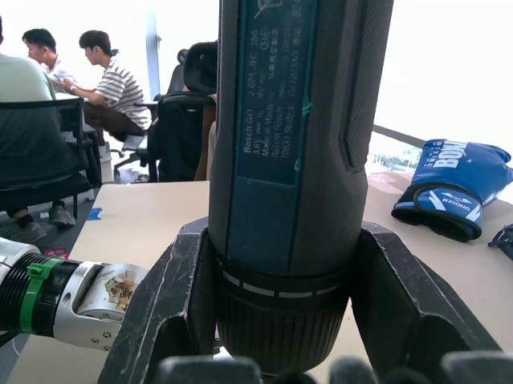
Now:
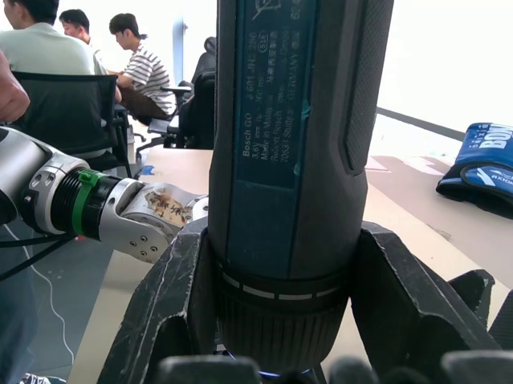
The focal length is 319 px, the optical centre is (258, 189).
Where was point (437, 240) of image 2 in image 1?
hidden
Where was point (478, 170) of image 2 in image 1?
[430, 193]
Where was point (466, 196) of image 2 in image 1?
[421, 220]
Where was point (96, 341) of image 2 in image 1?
out of view
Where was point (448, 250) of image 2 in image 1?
hidden
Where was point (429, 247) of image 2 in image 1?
hidden
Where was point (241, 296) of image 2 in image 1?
on the gripper
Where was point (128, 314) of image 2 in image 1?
on the gripper
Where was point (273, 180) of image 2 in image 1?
moved
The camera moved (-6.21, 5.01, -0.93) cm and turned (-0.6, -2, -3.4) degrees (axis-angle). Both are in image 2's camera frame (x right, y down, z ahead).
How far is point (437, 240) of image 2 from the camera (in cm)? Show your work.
Match in image 1: hidden, so can't triangulate
Depth ~ 39.0 cm
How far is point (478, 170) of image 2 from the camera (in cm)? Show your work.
Match in image 1: (430, 193)
Lens distortion: small
Without the rotation = (430, 193) rotated by (0.6, 2, 3.4) degrees = (444, 200)
Shift in x = 444 - 478 = -34 px
Pixels from centre = 444 - 258 = 186 px
Depth = (focal length * move right - pixels from centre * move ahead) / shift = (319 * (-6.21) - 186 * (-0.93)) / (-34) = (-1980.99 - (-172.98)) / (-34) = -1808.01 / (-34) = 53.2 cm
